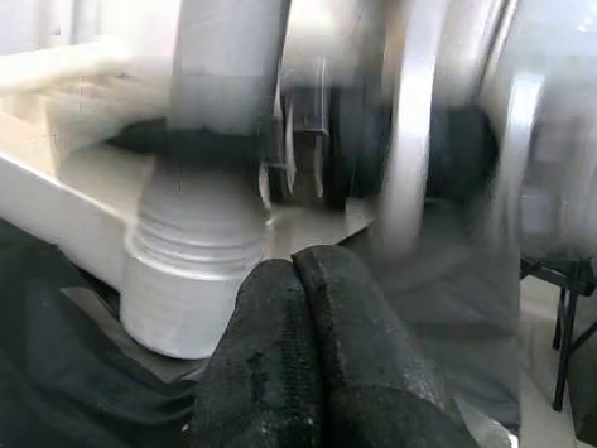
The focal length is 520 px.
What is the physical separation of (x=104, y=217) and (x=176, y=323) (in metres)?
0.066

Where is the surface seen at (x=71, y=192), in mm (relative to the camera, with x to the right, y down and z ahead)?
(-111, -15, 243)

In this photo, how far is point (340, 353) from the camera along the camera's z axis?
65mm

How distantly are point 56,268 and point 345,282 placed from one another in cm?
21.3

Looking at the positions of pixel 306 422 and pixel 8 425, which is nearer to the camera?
pixel 306 422

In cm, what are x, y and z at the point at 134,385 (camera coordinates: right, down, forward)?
(-6.4, 6.3, 19.6)

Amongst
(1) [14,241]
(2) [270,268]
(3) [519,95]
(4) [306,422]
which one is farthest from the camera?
(1) [14,241]

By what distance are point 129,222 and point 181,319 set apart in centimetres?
5.3

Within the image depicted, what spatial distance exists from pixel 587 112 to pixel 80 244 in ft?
0.737

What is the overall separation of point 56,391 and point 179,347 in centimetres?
5.0

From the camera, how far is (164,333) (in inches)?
8.33

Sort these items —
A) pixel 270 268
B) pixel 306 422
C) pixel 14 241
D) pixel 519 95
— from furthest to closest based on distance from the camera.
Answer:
1. pixel 14 241
2. pixel 519 95
3. pixel 270 268
4. pixel 306 422

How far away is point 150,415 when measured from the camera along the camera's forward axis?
18.7 centimetres

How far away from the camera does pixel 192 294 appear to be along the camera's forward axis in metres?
0.205

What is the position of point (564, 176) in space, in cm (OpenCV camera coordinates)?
(8.8, -1.6, 17.3)

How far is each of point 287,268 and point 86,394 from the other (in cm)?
13.9

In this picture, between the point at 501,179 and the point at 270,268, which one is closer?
the point at 270,268

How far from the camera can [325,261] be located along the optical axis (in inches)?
3.30

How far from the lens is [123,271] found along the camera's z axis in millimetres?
239

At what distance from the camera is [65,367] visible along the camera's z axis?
0.642ft

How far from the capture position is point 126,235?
0.225 metres

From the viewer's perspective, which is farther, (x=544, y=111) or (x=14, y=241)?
(x=14, y=241)

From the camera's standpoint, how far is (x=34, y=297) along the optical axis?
22.7 cm
